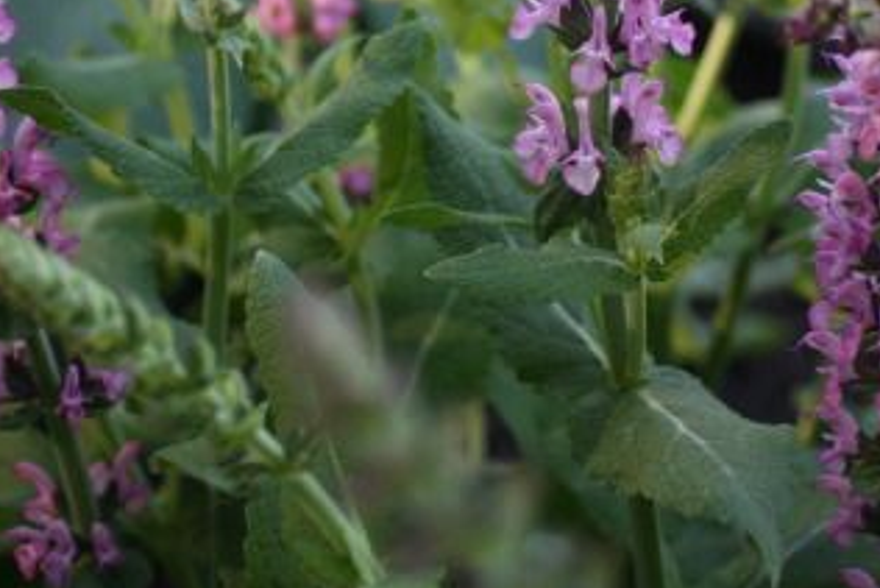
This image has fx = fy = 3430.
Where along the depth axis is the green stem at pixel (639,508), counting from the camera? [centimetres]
80.7 cm

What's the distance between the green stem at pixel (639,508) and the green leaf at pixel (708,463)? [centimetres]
6.1 cm

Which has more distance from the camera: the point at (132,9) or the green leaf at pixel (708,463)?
the point at (132,9)

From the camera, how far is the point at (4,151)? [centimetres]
82.3 cm

